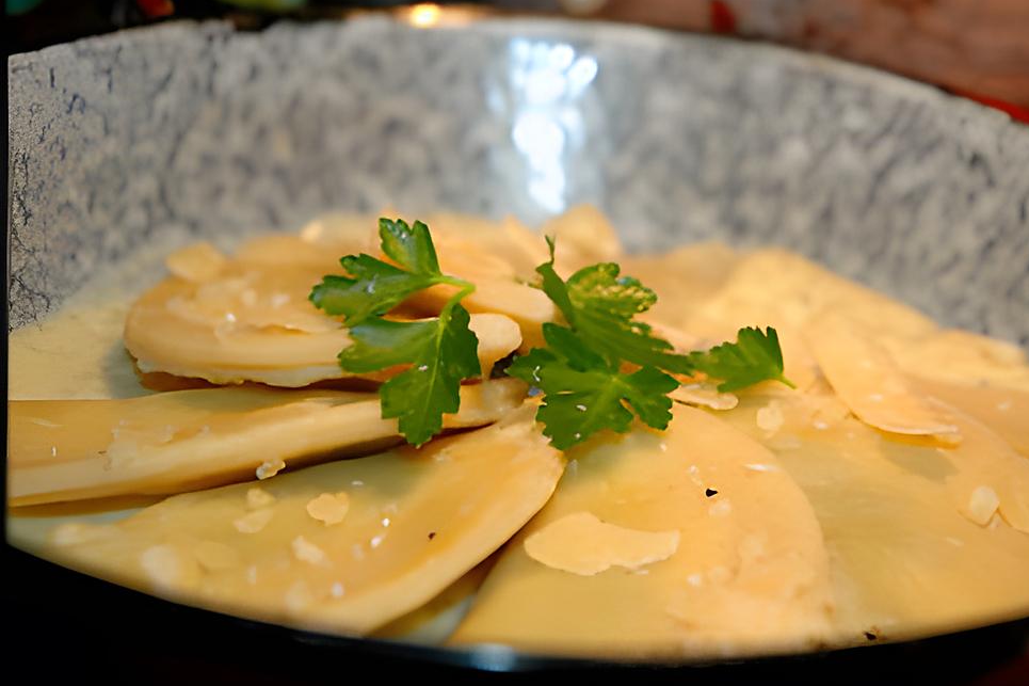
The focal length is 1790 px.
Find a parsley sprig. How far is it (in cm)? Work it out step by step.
Pixel: (561, 368)
Edge pixels: (311, 299), (791, 384)
Size in pixels = √((791 − 311)² + (384 − 299)²) = 487 px
Actual size ≈ 7.5 cm
Distance = focal length × actual size / size in pixels = 1790 × 7.5 / 487 = 27.6 cm
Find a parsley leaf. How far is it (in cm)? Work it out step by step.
Pixel: (403, 341)
Edge pixels: (380, 221), (439, 429)
Size in pixels = √((439 − 380)² + (429 − 221)²) = 216 px
Actual size ≈ 3.2 cm
Distance = focal length × actual size / size in pixels = 1790 × 3.2 / 216 = 26.5 cm
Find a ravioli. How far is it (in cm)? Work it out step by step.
Pixel: (324, 553)
Edge pixels: (47, 557), (555, 488)
Size in pixels = √((555 − 47)² + (557 − 488)²) = 513 px
Actual size ≈ 7.0 cm
Distance = focal length × actual size / size in pixels = 1790 × 7.0 / 513 = 24.4 cm
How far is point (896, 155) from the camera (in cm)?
38.7
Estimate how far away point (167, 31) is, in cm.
37.6
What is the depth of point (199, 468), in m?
0.253
